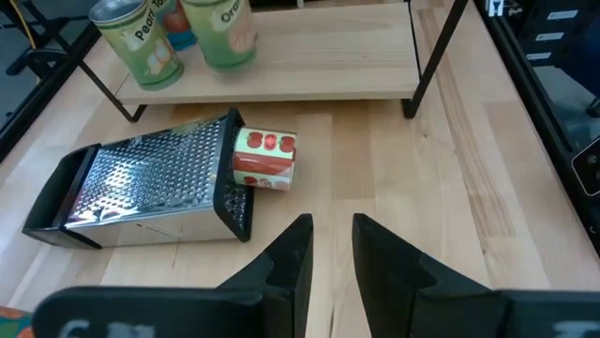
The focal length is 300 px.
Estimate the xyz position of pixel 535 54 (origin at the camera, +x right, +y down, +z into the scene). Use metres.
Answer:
(0.491, -0.247, 0.633)

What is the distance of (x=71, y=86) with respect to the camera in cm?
52.8

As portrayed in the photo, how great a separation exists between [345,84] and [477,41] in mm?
246

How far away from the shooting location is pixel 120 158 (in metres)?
0.33

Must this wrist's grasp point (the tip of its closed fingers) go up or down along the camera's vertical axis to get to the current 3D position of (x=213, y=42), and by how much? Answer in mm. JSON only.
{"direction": "up", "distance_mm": 163}

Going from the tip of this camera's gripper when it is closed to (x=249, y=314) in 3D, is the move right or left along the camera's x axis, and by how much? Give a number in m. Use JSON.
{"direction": "left", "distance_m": 0.016}

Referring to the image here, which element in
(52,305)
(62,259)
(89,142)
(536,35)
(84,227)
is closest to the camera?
(52,305)

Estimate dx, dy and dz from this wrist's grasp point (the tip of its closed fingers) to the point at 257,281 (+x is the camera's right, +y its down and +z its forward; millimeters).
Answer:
(-19, 3, -49)

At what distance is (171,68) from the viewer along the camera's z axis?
1.319ft

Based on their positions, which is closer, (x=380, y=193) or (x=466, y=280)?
(x=466, y=280)

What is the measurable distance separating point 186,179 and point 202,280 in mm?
101

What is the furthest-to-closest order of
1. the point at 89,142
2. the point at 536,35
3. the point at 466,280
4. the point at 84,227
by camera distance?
the point at 536,35 → the point at 89,142 → the point at 84,227 → the point at 466,280

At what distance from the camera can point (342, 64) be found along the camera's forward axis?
39.0 centimetres

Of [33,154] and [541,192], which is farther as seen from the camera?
[33,154]

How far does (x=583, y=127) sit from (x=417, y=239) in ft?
4.22

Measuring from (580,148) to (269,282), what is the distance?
404mm

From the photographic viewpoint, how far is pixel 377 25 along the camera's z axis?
0.43 metres

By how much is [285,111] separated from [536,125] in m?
0.31

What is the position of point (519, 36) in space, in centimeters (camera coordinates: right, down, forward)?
(43.3, -27.1, 59.9)

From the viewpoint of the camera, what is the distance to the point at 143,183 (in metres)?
0.29

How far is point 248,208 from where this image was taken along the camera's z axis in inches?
12.71

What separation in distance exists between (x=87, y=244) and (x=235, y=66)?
0.847ft

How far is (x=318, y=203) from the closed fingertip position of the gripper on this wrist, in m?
0.22

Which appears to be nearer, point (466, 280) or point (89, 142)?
point (466, 280)

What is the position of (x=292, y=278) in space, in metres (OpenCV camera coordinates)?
(-0.002, 0.022, 0.062)

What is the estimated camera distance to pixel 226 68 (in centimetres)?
36.8

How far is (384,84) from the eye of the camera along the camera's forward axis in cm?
35.9
